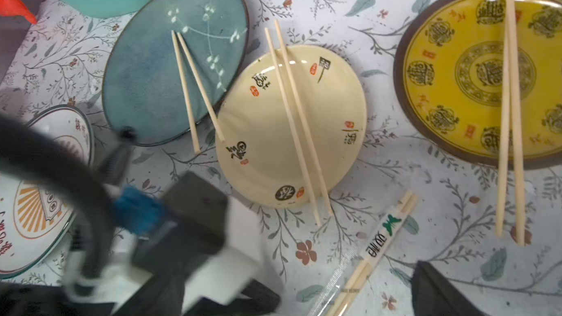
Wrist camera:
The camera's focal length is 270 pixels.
> lateral/vertical alignment correction for the blue plate @ [199, 8]
Give it in mm.
Left 134 mm, up 53 mm
> How far should I advance the hand so its fingertips are level with the cream plate @ [256, 154], in mm?
166 mm
> Sideways, where's the cream plate @ [256, 154] compared to the fingertips, in mm?
Left 43 mm
